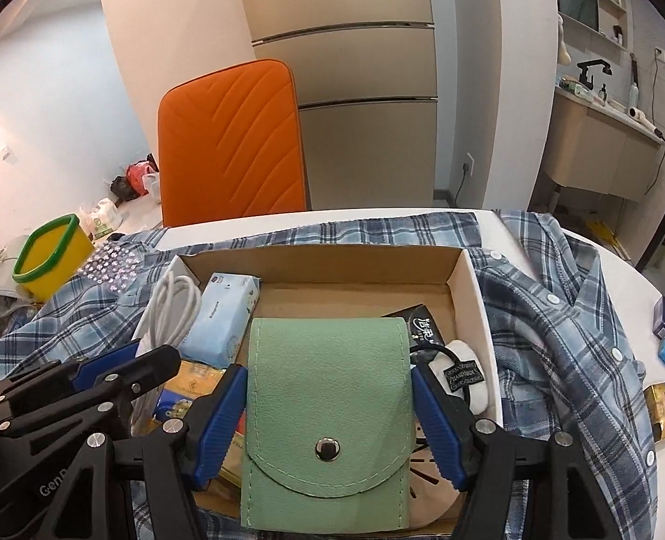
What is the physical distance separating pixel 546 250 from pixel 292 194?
37.6cm

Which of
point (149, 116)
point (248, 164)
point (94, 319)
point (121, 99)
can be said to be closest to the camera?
point (94, 319)

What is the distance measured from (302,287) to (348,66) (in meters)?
0.74

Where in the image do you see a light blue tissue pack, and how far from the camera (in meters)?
[222, 324], 0.190 meters

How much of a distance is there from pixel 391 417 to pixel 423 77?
34.72 inches

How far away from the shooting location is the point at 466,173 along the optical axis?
46.33 inches

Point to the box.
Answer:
[465, 277]

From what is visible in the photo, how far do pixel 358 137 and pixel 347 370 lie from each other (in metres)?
0.86

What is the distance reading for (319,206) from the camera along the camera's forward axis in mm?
1040

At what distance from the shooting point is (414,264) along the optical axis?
210 mm

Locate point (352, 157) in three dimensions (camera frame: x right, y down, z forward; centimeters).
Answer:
(6.7, -36.8, 89.0)

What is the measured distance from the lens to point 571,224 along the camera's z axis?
1.30 m

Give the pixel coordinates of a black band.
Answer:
(470, 371)

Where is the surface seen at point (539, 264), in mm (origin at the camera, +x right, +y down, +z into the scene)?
(196, -10, 223)

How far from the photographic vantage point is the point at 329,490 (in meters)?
0.08

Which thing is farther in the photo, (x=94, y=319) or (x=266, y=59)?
(x=266, y=59)

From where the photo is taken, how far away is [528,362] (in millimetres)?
157

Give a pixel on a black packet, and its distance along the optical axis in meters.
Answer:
(423, 328), 0.175 meters

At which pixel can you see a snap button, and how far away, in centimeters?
(328, 449), 9.2 centimeters

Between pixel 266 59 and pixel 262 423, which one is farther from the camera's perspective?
pixel 266 59

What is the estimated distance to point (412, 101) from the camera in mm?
734

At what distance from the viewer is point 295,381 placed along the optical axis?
0.11 m
